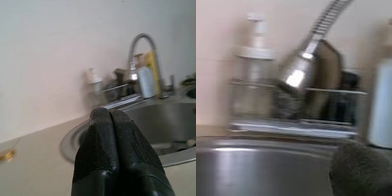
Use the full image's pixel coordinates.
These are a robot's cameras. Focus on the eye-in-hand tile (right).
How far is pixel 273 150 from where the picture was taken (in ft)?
1.79

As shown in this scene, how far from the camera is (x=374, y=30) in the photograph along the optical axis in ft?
2.06

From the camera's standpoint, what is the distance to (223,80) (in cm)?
62.4

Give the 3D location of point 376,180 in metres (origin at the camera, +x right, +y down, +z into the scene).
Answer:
(0.016, 0.017, 0.082)

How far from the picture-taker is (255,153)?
539mm

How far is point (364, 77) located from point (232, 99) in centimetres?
20.1

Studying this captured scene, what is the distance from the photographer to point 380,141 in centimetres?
59.5

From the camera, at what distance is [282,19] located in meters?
0.62

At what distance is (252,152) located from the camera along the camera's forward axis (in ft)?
1.77

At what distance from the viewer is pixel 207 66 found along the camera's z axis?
24.43 inches

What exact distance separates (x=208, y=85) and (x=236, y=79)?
0.06 meters

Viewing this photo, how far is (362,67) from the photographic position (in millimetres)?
632

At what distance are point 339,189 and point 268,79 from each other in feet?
1.65

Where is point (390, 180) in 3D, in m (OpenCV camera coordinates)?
(0.018, 0.016, 0.080)

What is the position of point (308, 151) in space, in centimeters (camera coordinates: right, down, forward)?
(1.8, 7.4, 55.2)
